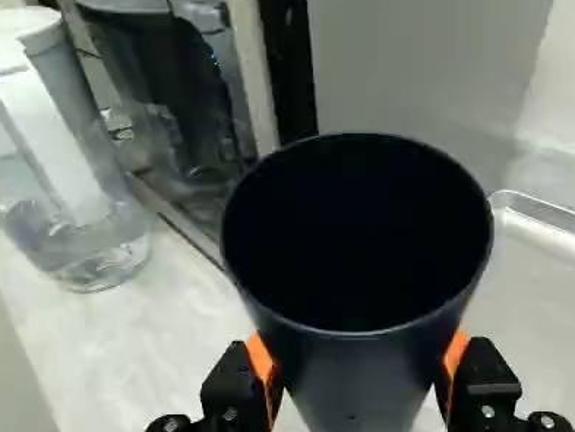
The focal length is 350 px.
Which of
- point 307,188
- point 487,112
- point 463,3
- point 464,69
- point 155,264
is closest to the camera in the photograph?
point 307,188

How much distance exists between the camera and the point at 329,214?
0.490 ft

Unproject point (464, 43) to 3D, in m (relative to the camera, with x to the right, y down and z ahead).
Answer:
(0.142, -0.139, 0.279)

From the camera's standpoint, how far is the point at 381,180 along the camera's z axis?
13.7cm

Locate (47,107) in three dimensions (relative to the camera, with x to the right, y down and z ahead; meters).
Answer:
(-0.160, -0.071, 0.284)

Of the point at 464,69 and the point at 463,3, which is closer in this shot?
the point at 463,3

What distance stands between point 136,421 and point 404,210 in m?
0.299

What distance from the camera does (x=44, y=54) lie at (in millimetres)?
325

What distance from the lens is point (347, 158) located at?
13.6 cm

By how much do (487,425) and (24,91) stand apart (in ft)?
1.083

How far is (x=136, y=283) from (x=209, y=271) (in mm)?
83

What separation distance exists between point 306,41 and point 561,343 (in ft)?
1.140

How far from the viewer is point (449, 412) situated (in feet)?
0.401

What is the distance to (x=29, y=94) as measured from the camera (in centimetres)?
27.8

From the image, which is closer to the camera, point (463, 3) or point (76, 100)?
point (463, 3)

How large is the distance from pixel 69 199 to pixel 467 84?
34.5 cm

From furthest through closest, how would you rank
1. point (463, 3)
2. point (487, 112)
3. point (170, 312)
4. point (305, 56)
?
point (170, 312)
point (487, 112)
point (463, 3)
point (305, 56)

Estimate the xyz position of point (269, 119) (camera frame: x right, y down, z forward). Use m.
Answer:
(-0.008, -0.050, 0.199)

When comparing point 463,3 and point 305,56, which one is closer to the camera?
point 305,56

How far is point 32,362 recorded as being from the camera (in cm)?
37.4

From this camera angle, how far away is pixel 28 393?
747 millimetres

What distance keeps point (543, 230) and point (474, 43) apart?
289 mm

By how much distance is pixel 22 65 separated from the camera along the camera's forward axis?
27.8cm
